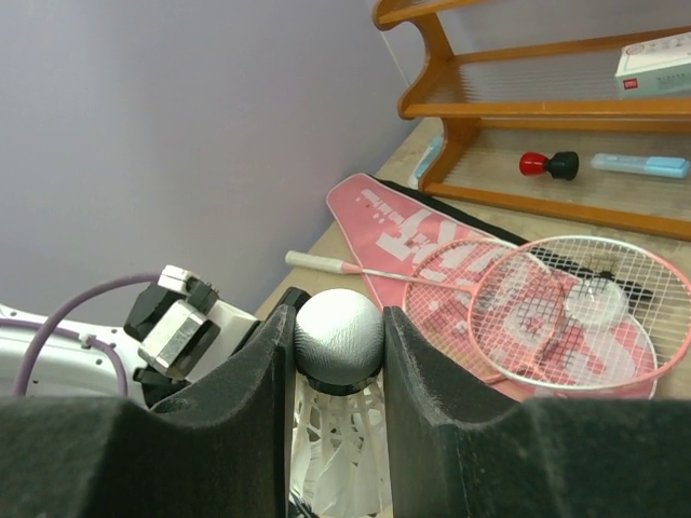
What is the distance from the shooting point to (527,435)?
0.038 meters

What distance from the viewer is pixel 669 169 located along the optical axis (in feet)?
1.857

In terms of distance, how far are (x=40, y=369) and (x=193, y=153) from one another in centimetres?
47.3

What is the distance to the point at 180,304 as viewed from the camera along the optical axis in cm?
28.7

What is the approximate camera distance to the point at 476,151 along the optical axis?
844 mm

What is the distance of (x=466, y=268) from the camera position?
66.8 centimetres

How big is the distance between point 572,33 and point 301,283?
1.899ft

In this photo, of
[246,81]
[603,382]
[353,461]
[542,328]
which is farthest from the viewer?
[246,81]

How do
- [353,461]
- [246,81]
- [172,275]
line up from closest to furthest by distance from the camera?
[353,461] → [172,275] → [246,81]

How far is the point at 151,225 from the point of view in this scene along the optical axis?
0.790 meters

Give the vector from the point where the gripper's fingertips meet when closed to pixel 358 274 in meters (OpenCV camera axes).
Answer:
(0.024, 0.009, 0.648)

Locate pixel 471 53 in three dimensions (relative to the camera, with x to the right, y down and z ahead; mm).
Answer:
(203, -332, 759)

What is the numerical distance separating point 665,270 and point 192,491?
1.970ft

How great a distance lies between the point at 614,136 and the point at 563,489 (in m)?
0.779

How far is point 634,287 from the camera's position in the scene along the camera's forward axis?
1.681 ft

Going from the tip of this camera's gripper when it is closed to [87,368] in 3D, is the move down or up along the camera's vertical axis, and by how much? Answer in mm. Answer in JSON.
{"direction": "down", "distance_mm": 80}

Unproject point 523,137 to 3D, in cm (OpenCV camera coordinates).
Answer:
(30.1, -20.6, 79.5)

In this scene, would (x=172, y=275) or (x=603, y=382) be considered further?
(x=603, y=382)

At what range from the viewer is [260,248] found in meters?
0.922

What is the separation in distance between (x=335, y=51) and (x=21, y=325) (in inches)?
28.40

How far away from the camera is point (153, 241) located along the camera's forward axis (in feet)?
2.622

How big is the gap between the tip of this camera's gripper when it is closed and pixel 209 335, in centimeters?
17.2

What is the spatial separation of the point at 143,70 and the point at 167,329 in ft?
1.931

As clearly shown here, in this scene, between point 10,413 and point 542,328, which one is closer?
point 10,413

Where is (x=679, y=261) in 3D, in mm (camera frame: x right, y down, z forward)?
(377, 3, 523)

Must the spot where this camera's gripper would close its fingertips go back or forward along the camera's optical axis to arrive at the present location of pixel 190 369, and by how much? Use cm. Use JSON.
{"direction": "forward", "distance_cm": 15.1}

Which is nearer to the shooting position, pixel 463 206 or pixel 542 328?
pixel 542 328
